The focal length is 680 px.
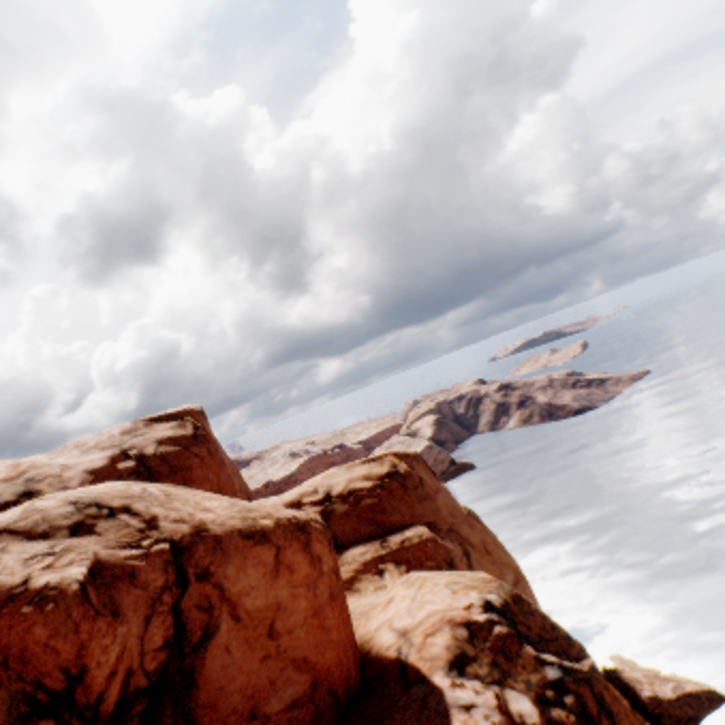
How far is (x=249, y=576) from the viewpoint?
2612 centimetres

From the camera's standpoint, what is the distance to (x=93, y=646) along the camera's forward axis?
1974cm

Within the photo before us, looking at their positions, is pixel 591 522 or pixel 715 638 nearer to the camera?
pixel 715 638

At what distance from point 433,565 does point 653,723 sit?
48.5ft

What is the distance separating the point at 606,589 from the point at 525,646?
39.4 meters

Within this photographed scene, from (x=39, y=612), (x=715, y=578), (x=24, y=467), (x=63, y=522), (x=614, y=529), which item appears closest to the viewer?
(x=39, y=612)

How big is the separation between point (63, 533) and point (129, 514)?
2663 mm

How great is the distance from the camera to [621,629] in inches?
2215

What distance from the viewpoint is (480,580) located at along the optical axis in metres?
32.7

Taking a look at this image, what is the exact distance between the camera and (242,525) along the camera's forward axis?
89.8 feet

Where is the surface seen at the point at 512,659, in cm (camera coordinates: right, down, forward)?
(554, 1173, 2759)

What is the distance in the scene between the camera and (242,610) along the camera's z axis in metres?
25.3

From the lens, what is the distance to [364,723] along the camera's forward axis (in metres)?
26.3

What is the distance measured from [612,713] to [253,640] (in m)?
14.4

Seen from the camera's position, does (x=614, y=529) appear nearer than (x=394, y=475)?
No

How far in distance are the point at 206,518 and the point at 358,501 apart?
2147cm

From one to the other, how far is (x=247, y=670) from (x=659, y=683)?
31.8 meters

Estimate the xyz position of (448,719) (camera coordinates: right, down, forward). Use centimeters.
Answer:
(278, 1265, 2439)

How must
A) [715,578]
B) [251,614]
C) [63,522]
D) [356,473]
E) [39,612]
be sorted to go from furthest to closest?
[715,578] → [356,473] → [251,614] → [63,522] → [39,612]

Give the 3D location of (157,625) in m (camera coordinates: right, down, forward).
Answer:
(-7.06, 9.06, 22.10)

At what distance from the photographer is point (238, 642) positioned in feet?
81.4

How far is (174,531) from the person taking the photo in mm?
25236

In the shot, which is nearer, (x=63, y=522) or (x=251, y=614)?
(x=63, y=522)
